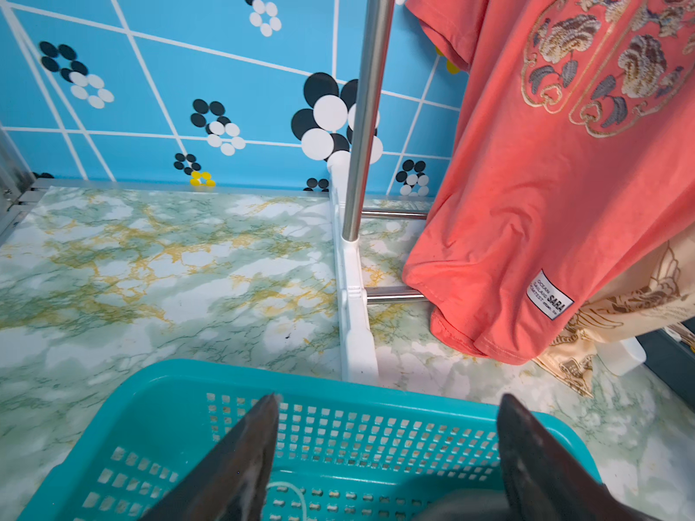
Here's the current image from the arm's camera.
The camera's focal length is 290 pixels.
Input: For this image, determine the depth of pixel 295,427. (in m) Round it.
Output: Approx. 0.26 m
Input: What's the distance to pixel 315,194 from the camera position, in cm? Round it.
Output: Approx. 56 cm
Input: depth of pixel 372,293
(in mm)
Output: Approx. 397 mm
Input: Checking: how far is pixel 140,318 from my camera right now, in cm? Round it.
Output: Approx. 35 cm
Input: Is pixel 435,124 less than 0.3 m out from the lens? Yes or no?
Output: No
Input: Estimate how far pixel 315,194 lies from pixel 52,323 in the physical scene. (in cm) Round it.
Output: Approx. 37 cm
